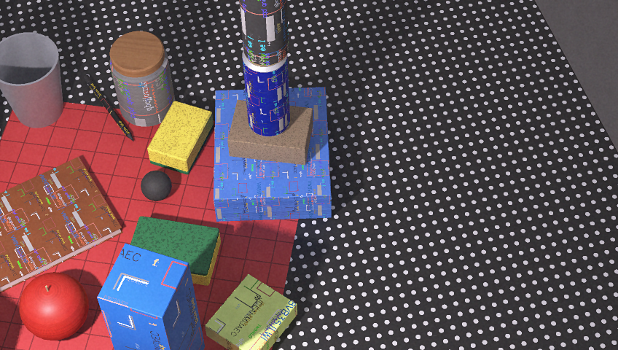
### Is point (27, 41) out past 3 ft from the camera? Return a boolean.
true

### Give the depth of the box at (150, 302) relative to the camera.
4.0 ft

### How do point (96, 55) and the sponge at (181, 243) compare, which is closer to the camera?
the sponge at (181, 243)

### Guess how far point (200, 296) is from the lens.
4.7 ft

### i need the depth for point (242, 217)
4.9 ft

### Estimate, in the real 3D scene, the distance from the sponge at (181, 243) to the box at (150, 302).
0.8 ft

